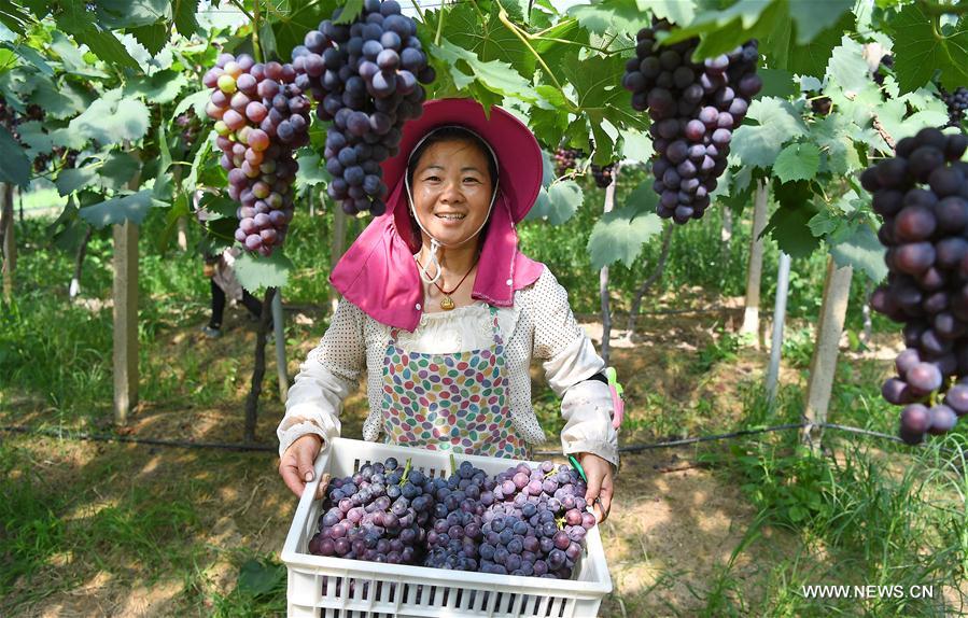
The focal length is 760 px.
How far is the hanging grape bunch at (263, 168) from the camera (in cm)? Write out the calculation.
Edges: (224, 54), (270, 254)
Actual size ≈ 26.8 cm
Size in the image = sqrt((270 - 224)^2 + (254 - 54)^2) = 205 px
Depth = focal length * actual size / size in the image = 760 * 26.8 / 205 = 99.4 cm
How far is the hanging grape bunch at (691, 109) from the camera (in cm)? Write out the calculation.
Edges: (664, 19), (664, 218)
Actual size ≈ 23.4 cm
Size in the image = 218 - 19 = 199 px
Depth = focal length * actual size / size in the image = 760 * 23.4 / 199 = 89.4 cm
